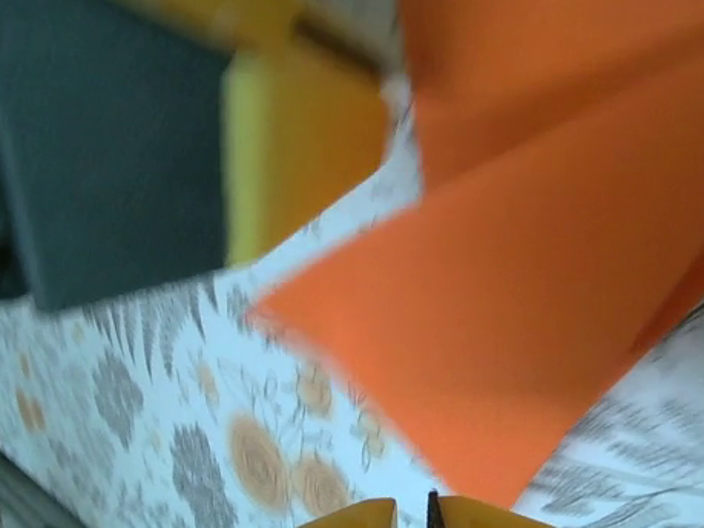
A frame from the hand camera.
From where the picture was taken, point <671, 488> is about 110 mm away.
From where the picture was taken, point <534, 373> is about 124 mm away.
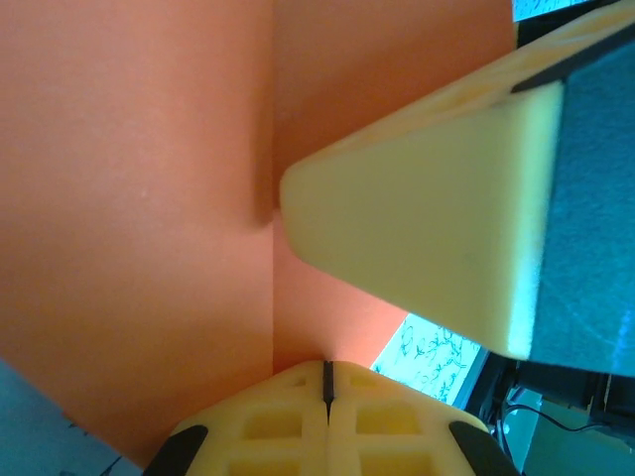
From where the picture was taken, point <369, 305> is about 98 mm away.
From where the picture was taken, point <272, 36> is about 69 mm away.
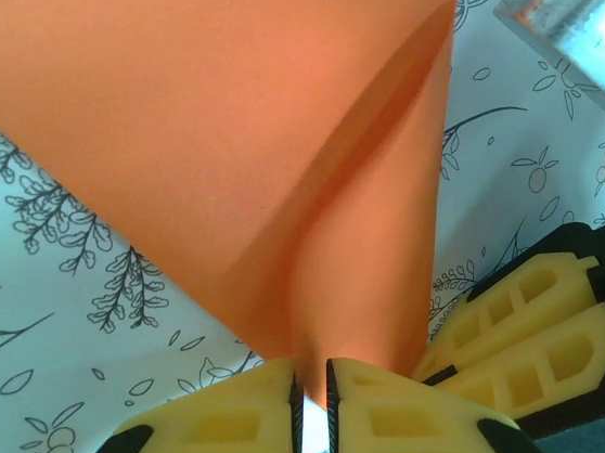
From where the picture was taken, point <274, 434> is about 63 mm away.
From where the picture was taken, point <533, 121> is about 134 mm away.
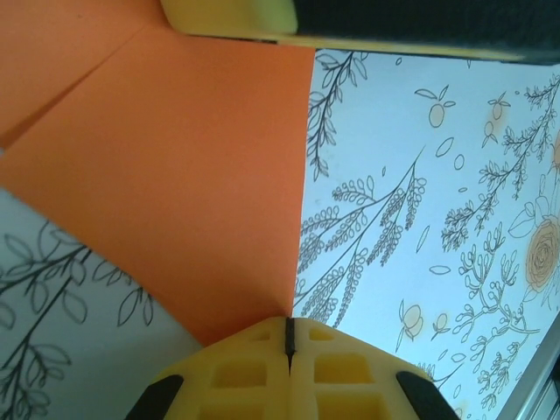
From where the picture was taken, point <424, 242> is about 125 mm away.
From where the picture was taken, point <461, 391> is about 155 mm away.
